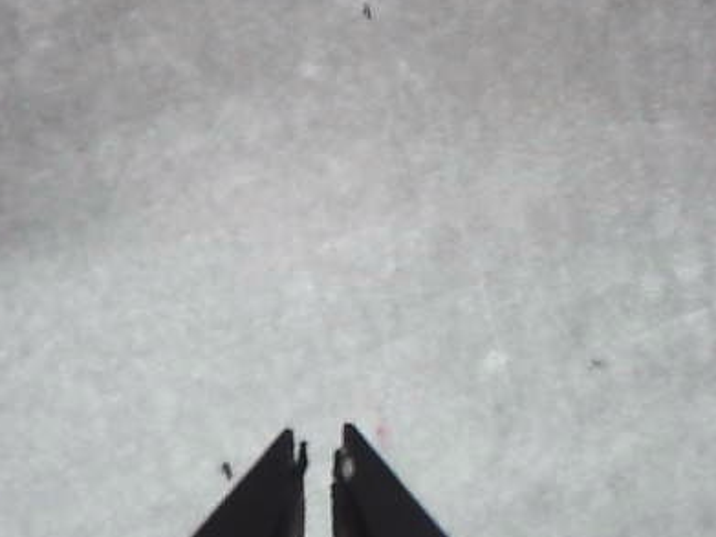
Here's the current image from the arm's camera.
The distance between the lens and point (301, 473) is 110 millimeters.
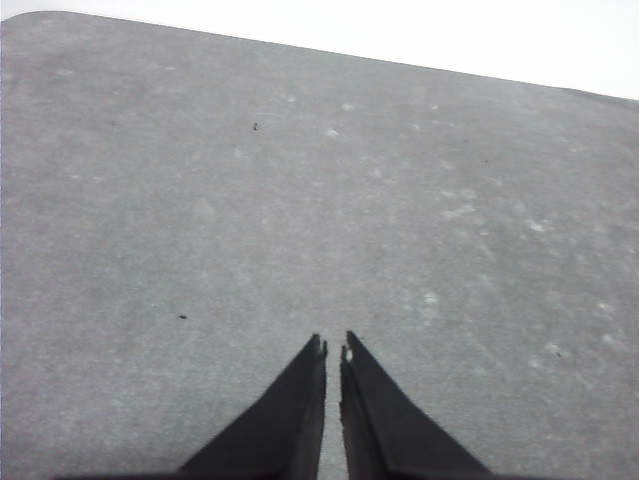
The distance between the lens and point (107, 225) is 306 millimeters.
